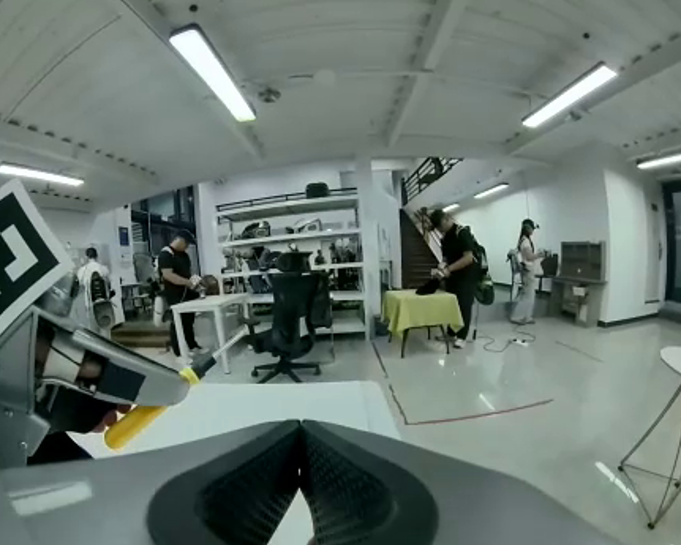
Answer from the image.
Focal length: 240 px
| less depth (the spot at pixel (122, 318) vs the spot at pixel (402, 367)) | The spot at pixel (402, 367). |
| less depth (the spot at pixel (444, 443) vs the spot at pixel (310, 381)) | The spot at pixel (444, 443). |
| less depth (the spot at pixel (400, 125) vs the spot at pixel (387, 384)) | The spot at pixel (387, 384). |
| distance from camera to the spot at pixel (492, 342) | 2.8 meters. |
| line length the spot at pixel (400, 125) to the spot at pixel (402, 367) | 2.9 meters. |
